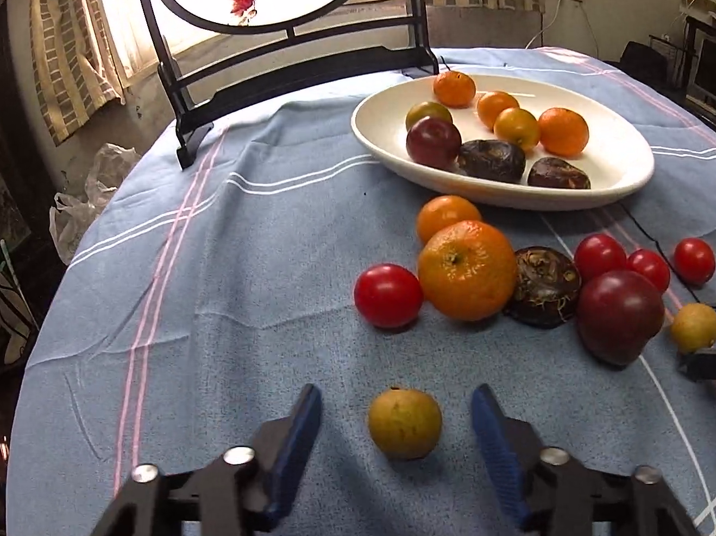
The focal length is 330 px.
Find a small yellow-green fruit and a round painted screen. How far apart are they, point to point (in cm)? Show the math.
Small yellow-green fruit: at (404, 423), depth ≈ 10.6 cm
Round painted screen: at (292, 69), depth ≈ 34.3 cm
Gap in the image plane ≈ 38.1 cm
Depth gap = 34.3 - 10.6 = 23.7 cm
Total distance = √(gap in the image plane² + depth gap²) = √(38.1² + 23.7²) = 44.9 cm
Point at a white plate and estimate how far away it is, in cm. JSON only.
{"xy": [379, 132], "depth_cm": 24.8}
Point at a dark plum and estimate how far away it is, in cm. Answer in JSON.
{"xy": [621, 314], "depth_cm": 11.1}
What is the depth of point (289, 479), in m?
0.074
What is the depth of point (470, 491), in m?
0.106
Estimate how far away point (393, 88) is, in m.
0.281
